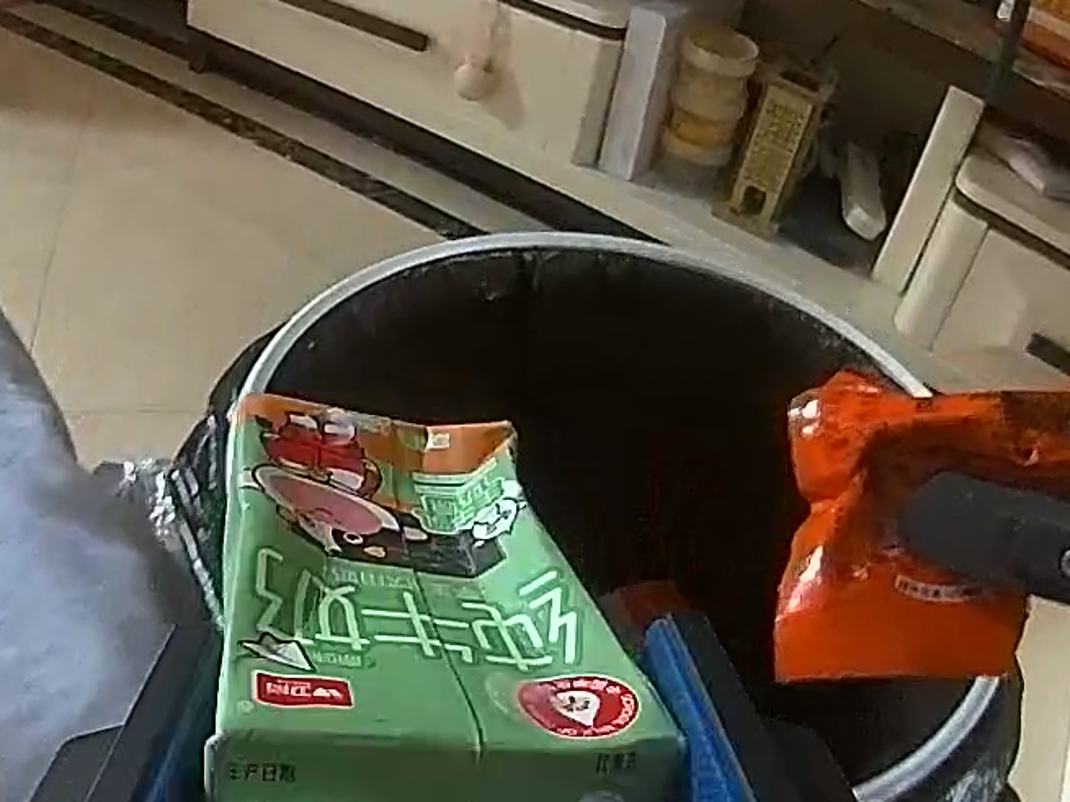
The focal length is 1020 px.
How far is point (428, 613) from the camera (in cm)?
11.6
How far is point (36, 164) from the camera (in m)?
1.25
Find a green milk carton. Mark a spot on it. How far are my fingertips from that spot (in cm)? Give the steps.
Where the fingertips would meet: at (436, 657), depth ≈ 13.1 cm
Green milk carton: at (440, 750), depth ≈ 9.2 cm
Ahead = object depth − fingertip depth = 9.2 − 13.1 = -3.9 cm
Right of the fingertips ≈ 0.0 cm
Down from the fingertips ≈ -0.1 cm
Distance = √(ahead² + right² + down²) = √((-3.9)² + 0.0² + (-0.1)²) = 3.9 cm
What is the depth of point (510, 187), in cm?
126.9
